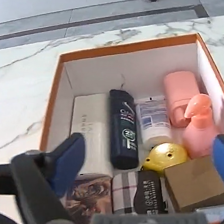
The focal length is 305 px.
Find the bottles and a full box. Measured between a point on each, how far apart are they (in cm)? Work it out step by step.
Bottles: at (124, 135), depth ≈ 40.7 cm
Full box: at (52, 103), depth ≈ 36.6 cm
Offset in the image plane ≈ 10.0 cm
Depth offset = 40.7 − 36.6 = 4.1 cm
Total distance = √(offset in the image plane² + depth offset²) = √(10.0² + 4.1²) = 10.8 cm
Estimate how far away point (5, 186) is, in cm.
7.8
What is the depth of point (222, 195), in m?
0.30
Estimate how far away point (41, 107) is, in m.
0.53
